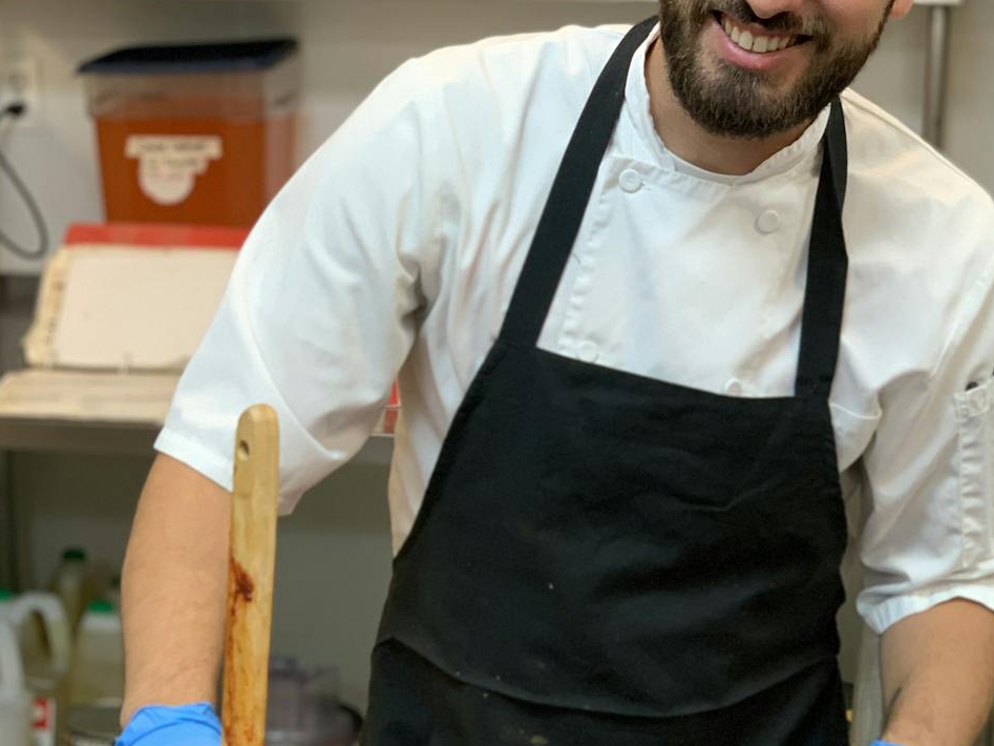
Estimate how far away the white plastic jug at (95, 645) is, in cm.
403.9
